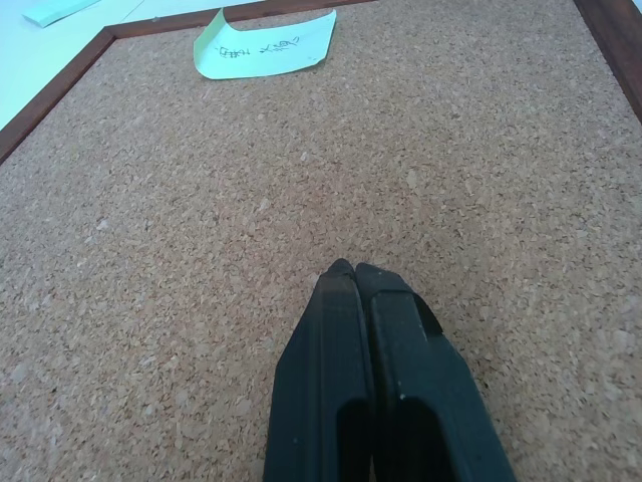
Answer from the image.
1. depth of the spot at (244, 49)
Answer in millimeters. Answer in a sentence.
Judging by eye, the spot at (244, 49) is 202 millimetres from the camera.
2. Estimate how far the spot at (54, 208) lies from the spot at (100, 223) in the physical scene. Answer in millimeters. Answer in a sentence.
Measured point to point, the spot at (100, 223) and the spot at (54, 208) are 28 millimetres apart.
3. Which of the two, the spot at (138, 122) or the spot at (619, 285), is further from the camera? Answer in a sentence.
Checking the spot at (138, 122) against the spot at (619, 285), the farther from the camera turns out to be the spot at (138, 122).
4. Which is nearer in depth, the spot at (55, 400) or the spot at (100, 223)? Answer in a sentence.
Of the two, the spot at (55, 400) and the spot at (100, 223), the one nearest the camera is the spot at (55, 400).
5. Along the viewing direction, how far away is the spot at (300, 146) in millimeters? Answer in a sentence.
The camera depth at the spot at (300, 146) is 147 millimetres.
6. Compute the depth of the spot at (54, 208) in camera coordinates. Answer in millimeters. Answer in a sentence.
In camera coordinates, the spot at (54, 208) has a depth of 153 millimetres.
